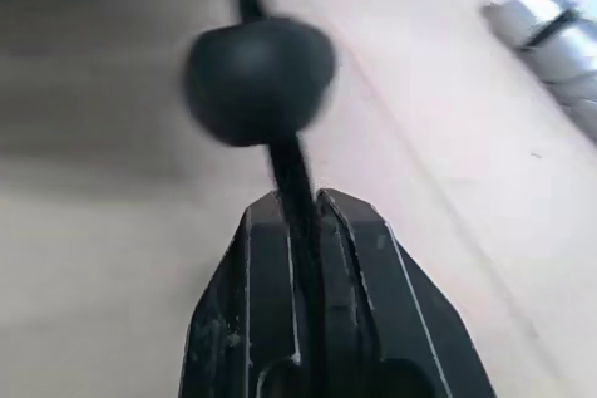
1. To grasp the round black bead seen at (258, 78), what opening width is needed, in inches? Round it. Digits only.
1
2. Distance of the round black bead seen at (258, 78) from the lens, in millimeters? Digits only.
75
